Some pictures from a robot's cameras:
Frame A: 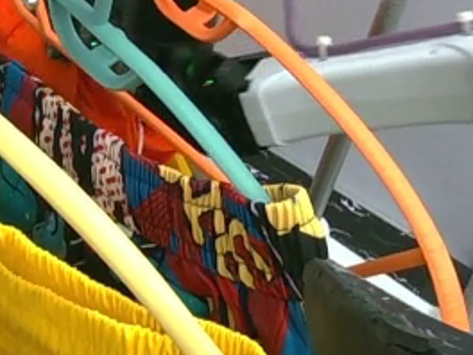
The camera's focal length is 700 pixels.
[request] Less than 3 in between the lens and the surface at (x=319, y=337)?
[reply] No.
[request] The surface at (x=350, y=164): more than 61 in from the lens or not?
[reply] No.
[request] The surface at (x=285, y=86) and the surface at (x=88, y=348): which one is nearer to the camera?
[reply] The surface at (x=88, y=348) is the nearer one.
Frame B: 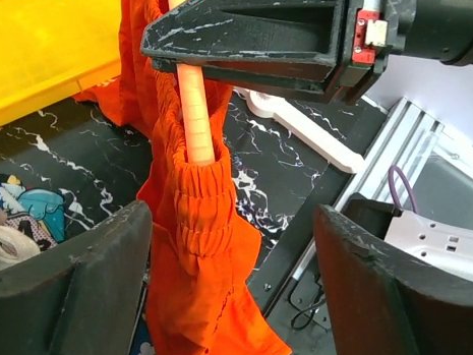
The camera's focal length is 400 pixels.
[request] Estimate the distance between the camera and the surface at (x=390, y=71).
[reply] About 26.5 in from the camera.
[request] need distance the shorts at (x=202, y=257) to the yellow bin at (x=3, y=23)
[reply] Roughly 25.2 in.
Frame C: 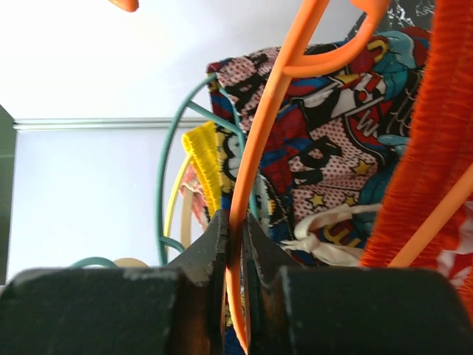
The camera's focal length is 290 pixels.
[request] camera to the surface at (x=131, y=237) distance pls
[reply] The surface at (x=131, y=237) sits about 34.8 in away.
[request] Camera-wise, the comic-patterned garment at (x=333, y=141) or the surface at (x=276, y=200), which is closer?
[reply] The surface at (x=276, y=200), it seems.
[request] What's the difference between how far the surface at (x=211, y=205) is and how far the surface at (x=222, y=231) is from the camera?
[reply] Looks like 9.6 in.
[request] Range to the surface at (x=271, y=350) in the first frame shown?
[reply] Approximately 10.6 in.
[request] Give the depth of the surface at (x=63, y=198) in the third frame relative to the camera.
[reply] Estimated at 34.5 in.
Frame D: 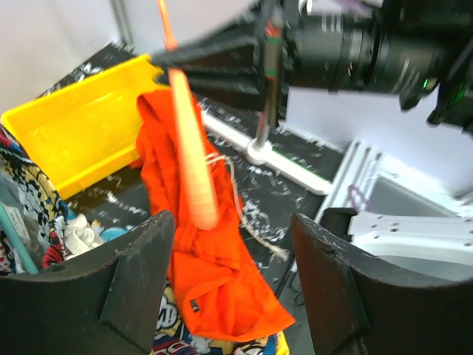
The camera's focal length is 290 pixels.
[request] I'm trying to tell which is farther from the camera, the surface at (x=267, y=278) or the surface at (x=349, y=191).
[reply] The surface at (x=349, y=191) lies farther out.
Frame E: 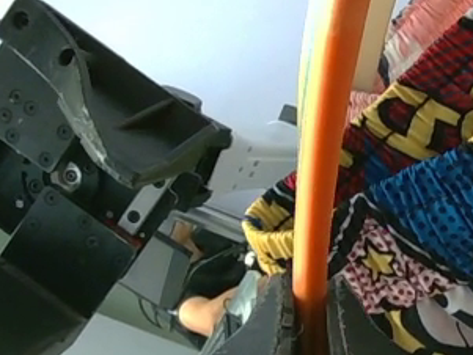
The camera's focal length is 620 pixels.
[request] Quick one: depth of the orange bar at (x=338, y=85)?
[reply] The depth is 4.3 in.
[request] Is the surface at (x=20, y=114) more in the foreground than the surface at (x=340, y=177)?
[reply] No.
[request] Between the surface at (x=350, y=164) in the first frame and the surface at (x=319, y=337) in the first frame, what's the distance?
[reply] Roughly 32.7 in in a straight line.
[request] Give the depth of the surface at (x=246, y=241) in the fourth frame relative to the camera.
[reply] Roughly 23.6 in.
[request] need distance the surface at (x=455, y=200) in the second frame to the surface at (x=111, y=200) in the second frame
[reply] I get 21.5 in.
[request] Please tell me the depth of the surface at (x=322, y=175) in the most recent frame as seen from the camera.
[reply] About 4.5 in.
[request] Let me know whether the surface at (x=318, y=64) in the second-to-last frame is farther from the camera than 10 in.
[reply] No.
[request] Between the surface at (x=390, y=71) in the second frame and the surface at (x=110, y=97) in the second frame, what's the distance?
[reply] roughly 18.3 in
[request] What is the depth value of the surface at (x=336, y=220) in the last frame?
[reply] That's 6.6 in.
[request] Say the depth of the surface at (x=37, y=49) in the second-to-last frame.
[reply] The surface at (x=37, y=49) in the second-to-last frame sits about 26.3 in away.
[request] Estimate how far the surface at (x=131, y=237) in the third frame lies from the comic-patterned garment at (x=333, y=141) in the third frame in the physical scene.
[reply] About 29.3 in apart.
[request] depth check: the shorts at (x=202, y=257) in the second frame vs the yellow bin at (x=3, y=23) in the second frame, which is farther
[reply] the yellow bin
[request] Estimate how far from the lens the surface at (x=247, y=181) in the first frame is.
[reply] The surface at (x=247, y=181) in the first frame sits about 10.4 in away.
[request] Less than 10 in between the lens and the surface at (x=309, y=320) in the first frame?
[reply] Yes.
